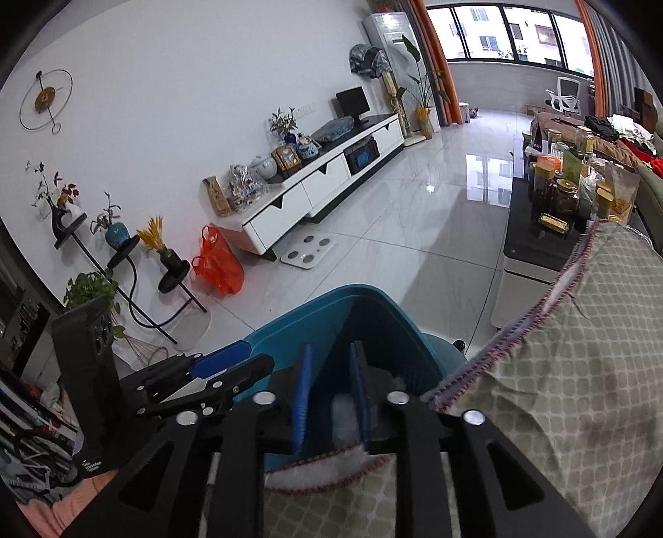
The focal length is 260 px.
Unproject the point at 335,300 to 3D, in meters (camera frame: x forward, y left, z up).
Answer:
(0.304, -0.009, -0.019)

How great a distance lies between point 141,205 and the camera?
3.608 feet

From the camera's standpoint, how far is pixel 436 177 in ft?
5.63

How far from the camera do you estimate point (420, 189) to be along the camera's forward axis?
166.6 centimetres

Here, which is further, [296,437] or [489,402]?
[489,402]

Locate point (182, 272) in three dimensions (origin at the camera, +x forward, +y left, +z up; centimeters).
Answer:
(127.4, 82.6, 7.1)

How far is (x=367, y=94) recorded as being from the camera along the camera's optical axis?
2192 mm

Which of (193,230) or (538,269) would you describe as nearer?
(538,269)

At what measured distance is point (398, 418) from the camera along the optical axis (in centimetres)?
7.1

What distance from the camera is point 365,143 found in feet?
6.07

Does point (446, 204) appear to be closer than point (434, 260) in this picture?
No

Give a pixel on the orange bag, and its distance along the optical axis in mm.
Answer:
(217,264), 1400 mm

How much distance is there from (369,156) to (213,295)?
163.4 centimetres

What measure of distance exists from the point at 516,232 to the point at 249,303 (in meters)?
1.32

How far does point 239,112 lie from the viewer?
1364 millimetres

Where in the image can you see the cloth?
(579, 352)

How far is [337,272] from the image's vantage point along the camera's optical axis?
1.34 meters

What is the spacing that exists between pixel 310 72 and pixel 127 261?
2053mm

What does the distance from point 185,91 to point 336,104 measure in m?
1.42
